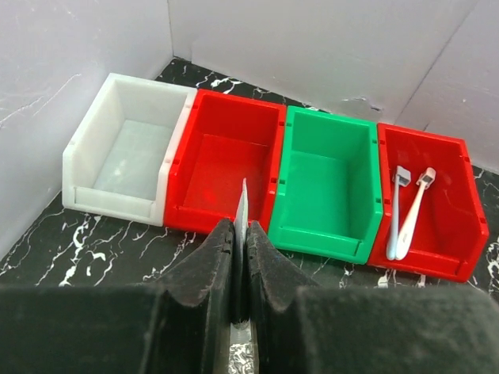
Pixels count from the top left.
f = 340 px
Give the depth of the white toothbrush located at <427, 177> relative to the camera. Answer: 479 millimeters.
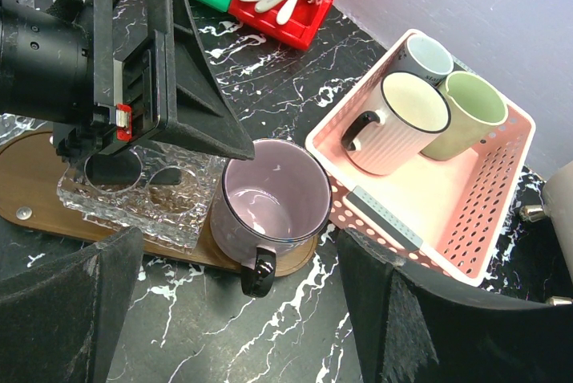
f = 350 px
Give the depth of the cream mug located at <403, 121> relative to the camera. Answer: 354 millimeters.
